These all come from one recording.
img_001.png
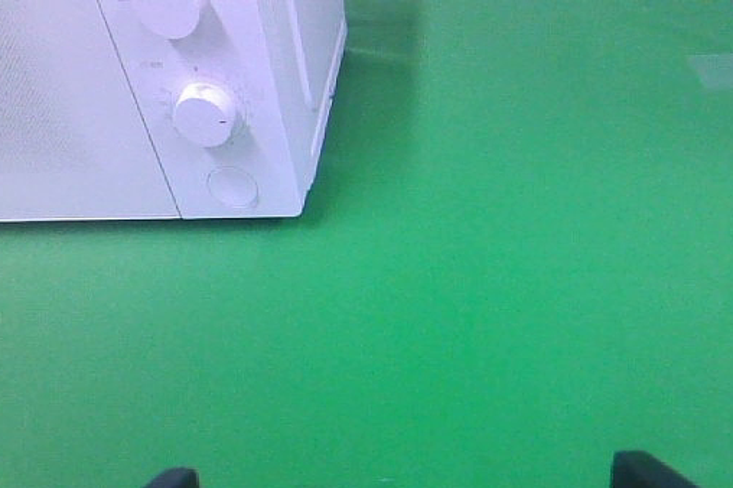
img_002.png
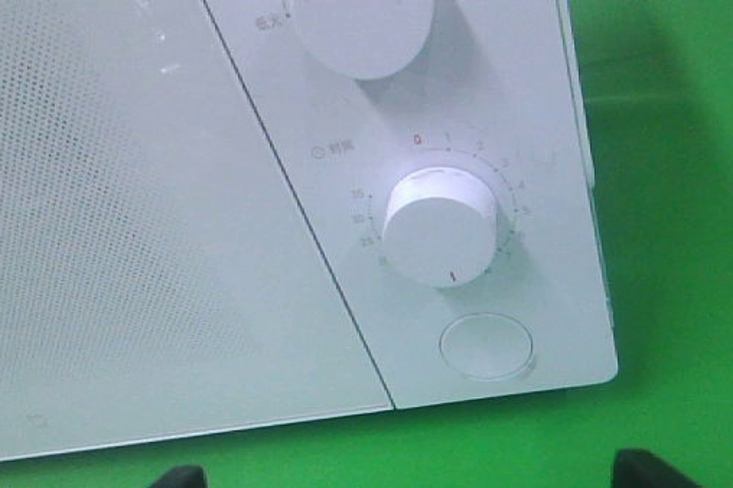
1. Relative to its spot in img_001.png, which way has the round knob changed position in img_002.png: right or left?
Right.
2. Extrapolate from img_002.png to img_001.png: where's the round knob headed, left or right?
Left.
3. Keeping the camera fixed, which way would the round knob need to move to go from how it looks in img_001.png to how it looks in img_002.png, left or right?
Right.
